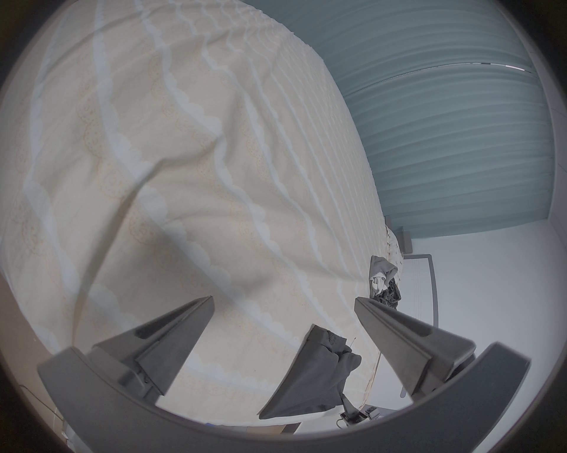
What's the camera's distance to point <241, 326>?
The depth is 5.5 in.

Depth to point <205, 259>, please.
Maybe 4.8 in.

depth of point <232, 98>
Depth: 6.0 in.

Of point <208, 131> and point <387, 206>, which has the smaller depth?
Point <208, 131> is in front.

